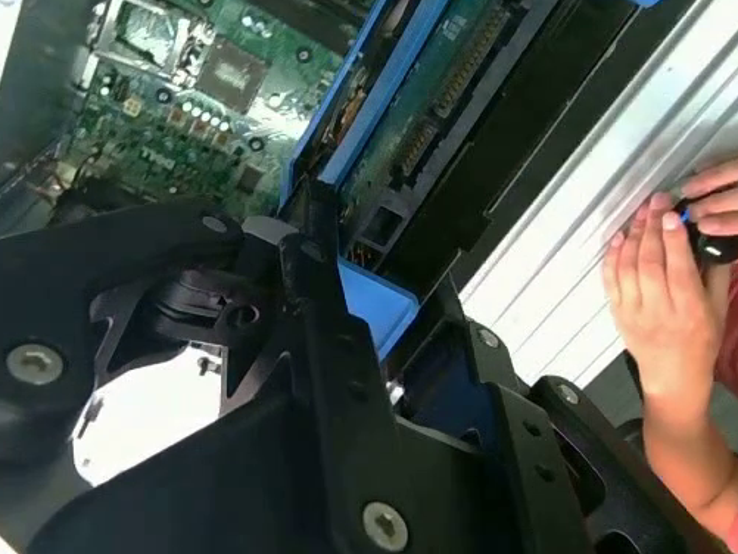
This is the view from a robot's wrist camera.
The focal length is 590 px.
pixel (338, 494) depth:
6.4 cm
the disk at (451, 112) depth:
12.0 cm
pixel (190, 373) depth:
57.5 cm
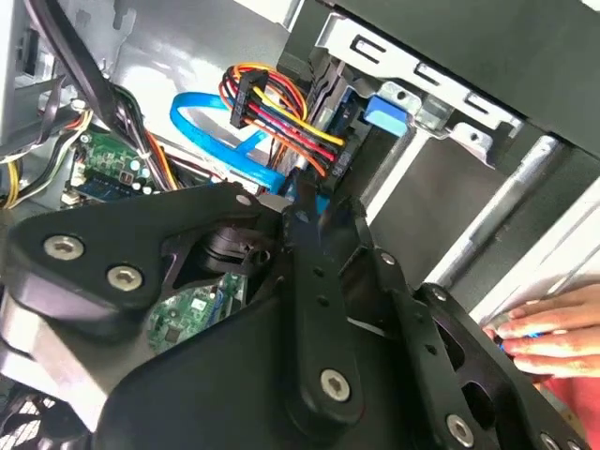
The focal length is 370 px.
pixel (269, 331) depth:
7.6 cm
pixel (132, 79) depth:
29.0 cm
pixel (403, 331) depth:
8.5 cm
